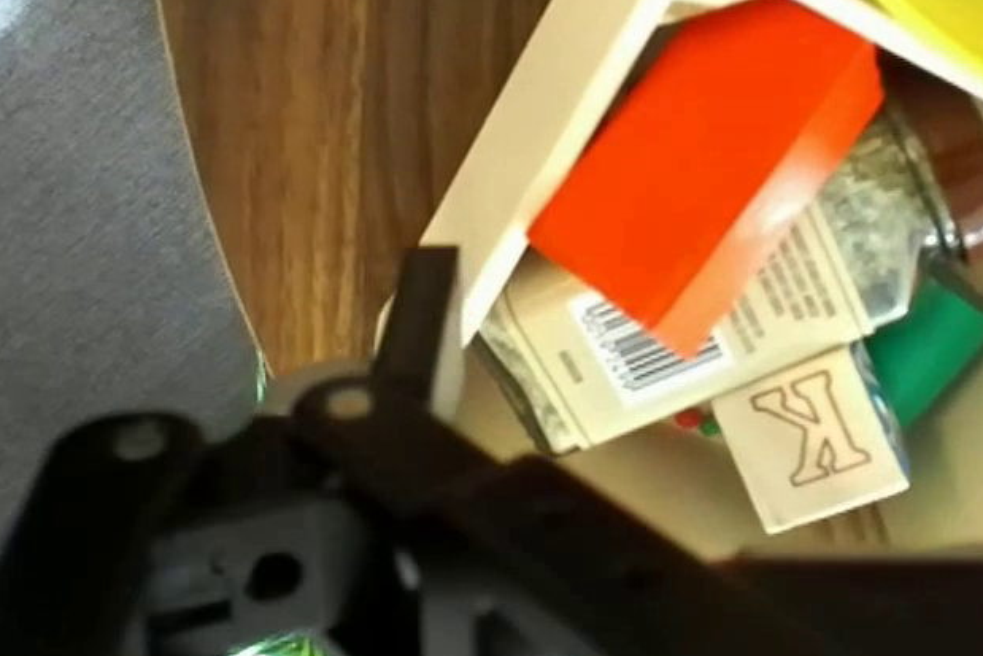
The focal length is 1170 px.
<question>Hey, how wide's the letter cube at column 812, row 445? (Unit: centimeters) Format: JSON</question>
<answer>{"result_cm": 3.3}</answer>
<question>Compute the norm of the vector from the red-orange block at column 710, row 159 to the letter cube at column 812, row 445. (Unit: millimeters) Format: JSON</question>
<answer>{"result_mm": 73}</answer>
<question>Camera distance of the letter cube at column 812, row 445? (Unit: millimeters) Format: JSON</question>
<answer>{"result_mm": 230}</answer>
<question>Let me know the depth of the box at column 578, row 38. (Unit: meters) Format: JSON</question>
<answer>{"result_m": 0.213}</answer>
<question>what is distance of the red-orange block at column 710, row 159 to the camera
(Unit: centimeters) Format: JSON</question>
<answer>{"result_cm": 19.1}</answer>
